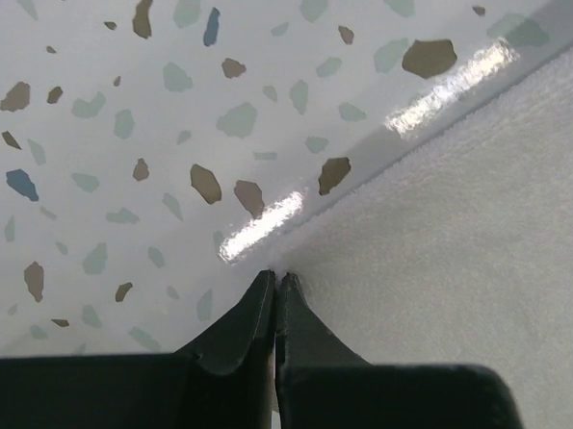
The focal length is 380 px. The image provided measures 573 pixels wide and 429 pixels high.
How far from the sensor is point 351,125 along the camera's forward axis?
16.2 centimetres

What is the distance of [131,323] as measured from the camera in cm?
20.1

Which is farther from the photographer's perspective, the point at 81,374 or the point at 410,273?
the point at 410,273

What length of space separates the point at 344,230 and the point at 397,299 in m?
0.04

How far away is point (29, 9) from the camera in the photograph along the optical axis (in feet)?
0.61

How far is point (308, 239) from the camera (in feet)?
0.56

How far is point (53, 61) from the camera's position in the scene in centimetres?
18.6

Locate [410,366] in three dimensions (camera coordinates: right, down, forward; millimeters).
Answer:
(11, 14, 33)

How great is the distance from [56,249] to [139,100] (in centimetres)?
9.3

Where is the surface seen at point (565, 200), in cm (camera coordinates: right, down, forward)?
(11.3, -0.6, 14.6)

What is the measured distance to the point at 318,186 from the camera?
169 millimetres

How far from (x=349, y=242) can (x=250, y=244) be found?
0.05 metres

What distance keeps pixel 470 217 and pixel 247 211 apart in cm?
9.9

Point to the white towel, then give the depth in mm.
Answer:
(467, 272), 160 mm

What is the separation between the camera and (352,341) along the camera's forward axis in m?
0.18

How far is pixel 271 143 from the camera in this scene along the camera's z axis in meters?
0.17

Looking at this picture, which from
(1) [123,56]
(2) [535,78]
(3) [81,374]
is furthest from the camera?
(1) [123,56]

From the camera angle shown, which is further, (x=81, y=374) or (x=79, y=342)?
(x=79, y=342)
